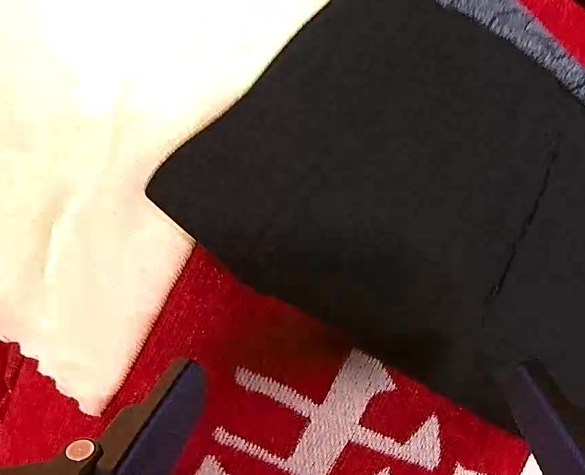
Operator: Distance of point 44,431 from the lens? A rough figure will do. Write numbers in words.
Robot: six inches
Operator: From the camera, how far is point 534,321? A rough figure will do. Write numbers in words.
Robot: six inches
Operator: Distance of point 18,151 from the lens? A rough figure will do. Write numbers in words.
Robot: six inches
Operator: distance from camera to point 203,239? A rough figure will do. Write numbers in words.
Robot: six inches
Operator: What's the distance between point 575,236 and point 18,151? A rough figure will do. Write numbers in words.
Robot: ten inches
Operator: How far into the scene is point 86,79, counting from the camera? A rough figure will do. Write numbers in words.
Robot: six inches
